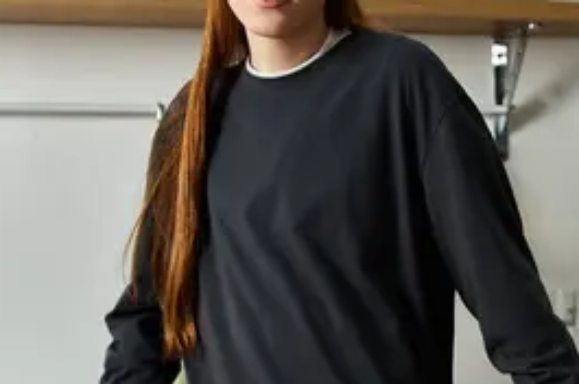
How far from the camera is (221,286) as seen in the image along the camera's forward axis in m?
1.44

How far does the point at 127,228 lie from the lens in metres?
2.25

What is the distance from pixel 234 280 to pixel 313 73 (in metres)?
0.23

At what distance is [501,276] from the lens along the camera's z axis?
52.3 inches

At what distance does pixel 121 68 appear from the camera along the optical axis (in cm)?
225

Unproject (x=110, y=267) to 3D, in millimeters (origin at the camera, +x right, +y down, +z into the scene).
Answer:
(-291, 123, 2251)

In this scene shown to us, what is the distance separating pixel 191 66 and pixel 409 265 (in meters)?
0.96

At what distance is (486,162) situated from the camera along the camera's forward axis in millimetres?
1361

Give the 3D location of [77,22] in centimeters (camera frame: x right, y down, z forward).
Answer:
(-34, -27, 222)

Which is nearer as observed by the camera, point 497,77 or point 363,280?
point 363,280

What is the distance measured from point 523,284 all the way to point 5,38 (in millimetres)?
1164

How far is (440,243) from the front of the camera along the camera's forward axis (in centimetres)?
138

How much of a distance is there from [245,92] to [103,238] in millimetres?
842

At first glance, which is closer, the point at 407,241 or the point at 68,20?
the point at 407,241

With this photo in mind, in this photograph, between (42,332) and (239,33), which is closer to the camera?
(239,33)

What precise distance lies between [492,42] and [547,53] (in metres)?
0.11

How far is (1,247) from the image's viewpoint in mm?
2209

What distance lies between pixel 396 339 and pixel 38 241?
991mm

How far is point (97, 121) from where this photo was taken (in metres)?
2.25

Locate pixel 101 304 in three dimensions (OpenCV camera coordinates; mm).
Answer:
(-304, 184, 2248)

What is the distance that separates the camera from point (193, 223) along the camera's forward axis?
1.46 metres
